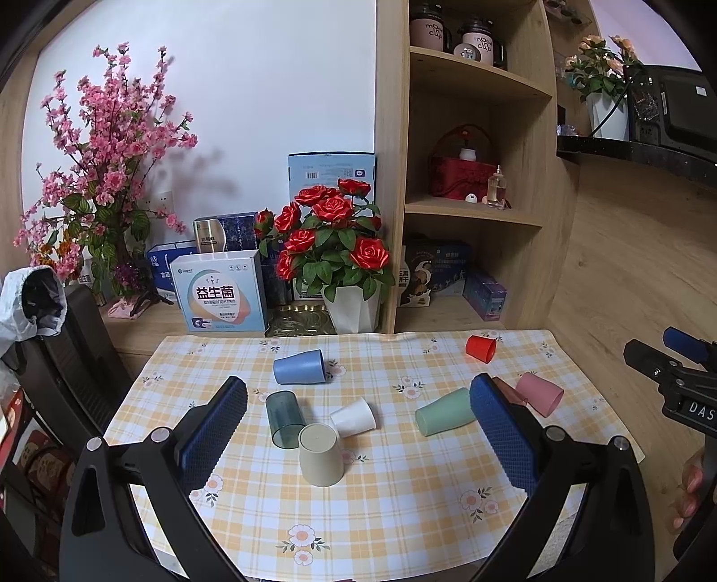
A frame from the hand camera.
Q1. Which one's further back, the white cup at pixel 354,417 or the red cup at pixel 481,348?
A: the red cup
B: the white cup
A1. A

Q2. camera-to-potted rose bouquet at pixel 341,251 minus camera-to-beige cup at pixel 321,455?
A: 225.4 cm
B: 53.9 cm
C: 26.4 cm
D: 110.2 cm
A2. C

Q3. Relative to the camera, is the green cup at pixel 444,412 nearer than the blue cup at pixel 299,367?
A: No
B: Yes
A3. B

